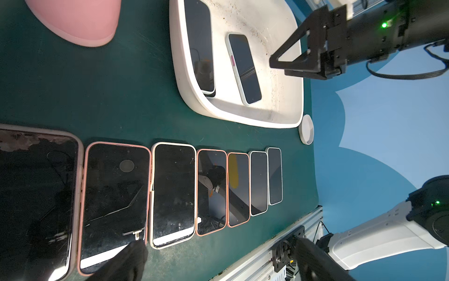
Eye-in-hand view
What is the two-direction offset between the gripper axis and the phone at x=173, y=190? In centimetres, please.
Left by 7.7 centimetres / down by 8.2 centimetres
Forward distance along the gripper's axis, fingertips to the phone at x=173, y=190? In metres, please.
0.136 metres
